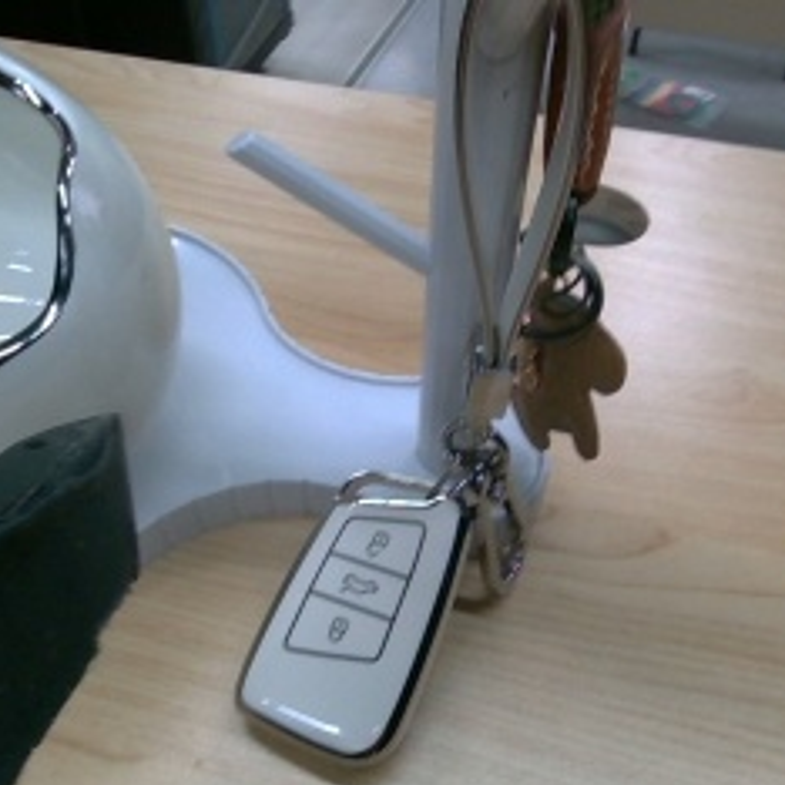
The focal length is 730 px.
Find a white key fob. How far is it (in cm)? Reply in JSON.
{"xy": [357, 618], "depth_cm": 16.8}
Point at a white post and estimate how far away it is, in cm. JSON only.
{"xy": [457, 253], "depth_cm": 15.6}
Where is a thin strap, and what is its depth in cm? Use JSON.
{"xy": [545, 226], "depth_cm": 14.5}
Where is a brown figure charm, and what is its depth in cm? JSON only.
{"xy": [571, 380], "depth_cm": 17.7}
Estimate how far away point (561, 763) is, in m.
0.171
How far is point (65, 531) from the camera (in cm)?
7.3
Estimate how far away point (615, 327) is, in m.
0.276
